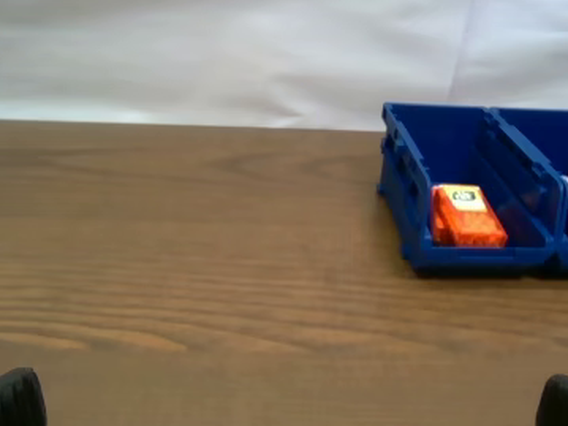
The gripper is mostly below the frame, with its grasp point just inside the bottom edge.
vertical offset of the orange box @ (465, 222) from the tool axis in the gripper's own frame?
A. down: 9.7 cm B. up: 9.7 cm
A. down: 9.7 cm

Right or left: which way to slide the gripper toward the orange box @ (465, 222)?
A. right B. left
A. right

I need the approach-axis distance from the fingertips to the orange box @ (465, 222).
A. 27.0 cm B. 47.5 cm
A. 27.0 cm

